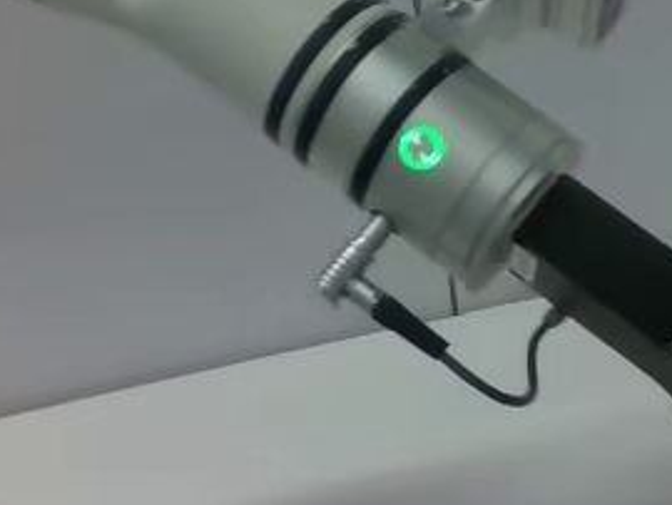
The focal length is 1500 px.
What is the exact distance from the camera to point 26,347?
80.8 cm

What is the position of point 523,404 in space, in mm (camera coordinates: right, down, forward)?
(87, 71, 704)

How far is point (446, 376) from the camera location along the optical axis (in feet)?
2.512

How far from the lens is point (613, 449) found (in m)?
0.650

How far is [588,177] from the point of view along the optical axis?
875mm

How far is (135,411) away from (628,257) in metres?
0.378

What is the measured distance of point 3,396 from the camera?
81.2cm

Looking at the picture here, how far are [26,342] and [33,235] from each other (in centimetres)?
5.8

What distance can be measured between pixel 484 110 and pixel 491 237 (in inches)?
1.62

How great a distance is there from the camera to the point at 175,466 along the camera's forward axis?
0.705 meters

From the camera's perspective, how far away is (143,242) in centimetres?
81.2

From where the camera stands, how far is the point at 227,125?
0.810 metres

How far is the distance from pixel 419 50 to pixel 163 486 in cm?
28.1

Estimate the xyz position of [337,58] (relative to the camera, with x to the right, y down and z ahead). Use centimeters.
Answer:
(0.0, -6.2, 48.1)

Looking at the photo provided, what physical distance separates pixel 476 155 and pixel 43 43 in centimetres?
36.8

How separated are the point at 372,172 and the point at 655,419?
0.252 m

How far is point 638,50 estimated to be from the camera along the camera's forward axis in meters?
0.865

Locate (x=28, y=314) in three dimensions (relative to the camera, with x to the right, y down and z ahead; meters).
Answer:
(-0.161, 0.032, 0.805)
